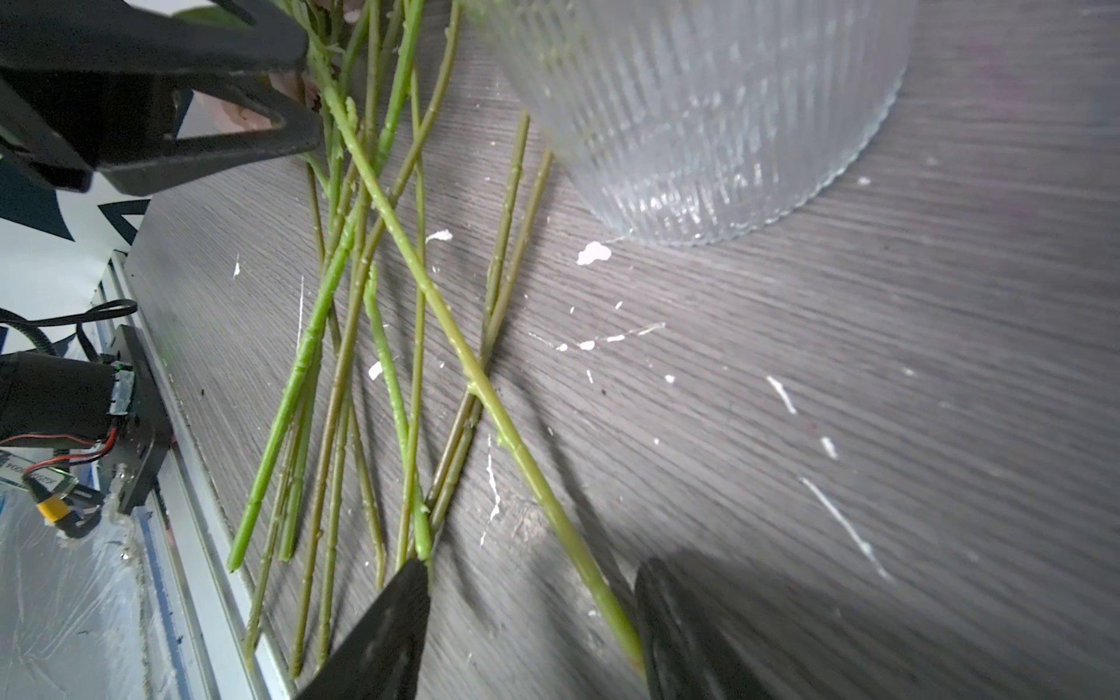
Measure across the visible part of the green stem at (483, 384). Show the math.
True size: about 22.5 cm
Opposite edges: (322, 93), (640, 667)
Size in pixels = sqrt((640 - 322)^2 + (667 - 93)^2) = 656 px
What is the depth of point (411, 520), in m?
0.141
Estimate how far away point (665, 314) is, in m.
0.111
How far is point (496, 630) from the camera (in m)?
0.117
